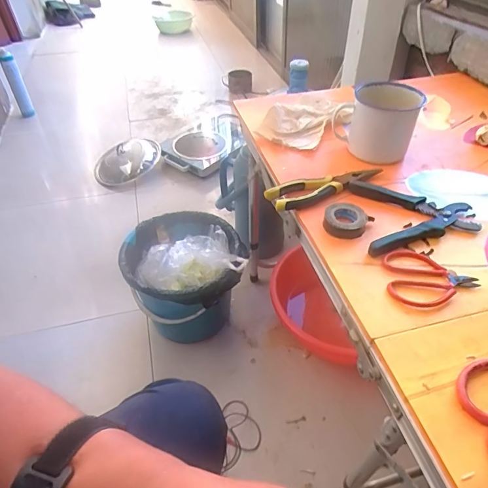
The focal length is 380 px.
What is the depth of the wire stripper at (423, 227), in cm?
51.5
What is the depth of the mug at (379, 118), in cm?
63.2
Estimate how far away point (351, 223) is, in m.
0.50
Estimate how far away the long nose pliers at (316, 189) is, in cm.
56.3
